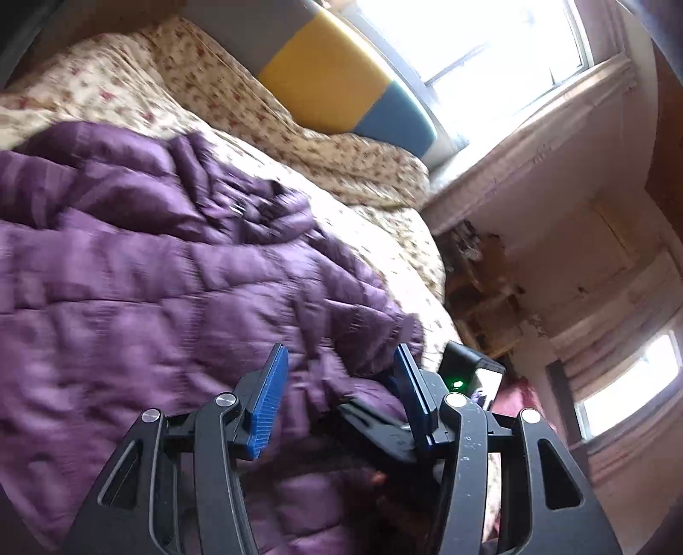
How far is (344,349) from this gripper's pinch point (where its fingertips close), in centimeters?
13.7

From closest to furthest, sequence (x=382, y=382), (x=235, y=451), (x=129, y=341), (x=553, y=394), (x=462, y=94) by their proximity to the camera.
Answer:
(x=235, y=451) < (x=129, y=341) < (x=382, y=382) < (x=462, y=94) < (x=553, y=394)

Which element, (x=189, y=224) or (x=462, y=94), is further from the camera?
(x=462, y=94)

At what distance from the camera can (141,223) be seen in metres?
0.140

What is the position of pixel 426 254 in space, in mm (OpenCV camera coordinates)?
(324, -120, 968)

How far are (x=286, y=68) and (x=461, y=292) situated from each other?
180.4cm

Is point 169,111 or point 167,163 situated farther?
point 169,111

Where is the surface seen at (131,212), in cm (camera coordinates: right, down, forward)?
(-14.3, -5.0, 13.3)

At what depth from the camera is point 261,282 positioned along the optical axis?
8.48 inches

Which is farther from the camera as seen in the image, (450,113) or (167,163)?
(450,113)

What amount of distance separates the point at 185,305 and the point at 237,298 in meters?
0.046

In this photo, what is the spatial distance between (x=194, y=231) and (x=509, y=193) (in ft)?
6.893

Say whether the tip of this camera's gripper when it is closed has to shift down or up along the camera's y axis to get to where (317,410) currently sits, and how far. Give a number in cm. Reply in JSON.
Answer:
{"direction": "down", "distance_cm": 5.9}

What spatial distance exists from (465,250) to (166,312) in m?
1.925

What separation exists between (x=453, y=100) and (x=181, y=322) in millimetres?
1612

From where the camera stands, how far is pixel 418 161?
1057 mm

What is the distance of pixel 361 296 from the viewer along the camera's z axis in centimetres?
31.2

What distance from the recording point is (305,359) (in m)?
0.211

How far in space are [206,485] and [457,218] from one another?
1656 mm

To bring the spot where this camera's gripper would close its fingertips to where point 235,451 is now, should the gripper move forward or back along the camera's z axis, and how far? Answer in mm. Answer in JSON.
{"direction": "back", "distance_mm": 69}

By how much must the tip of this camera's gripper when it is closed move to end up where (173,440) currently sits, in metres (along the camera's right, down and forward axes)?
(-0.051, 0.013, -0.072)

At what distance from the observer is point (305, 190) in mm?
563

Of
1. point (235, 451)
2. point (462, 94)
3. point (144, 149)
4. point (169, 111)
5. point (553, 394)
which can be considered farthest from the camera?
point (553, 394)

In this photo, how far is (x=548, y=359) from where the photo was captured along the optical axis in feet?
6.512

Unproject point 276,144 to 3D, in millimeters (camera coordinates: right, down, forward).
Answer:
(-202, -436, 717)

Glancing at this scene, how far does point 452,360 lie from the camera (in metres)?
0.160

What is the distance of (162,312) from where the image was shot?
0.133 m
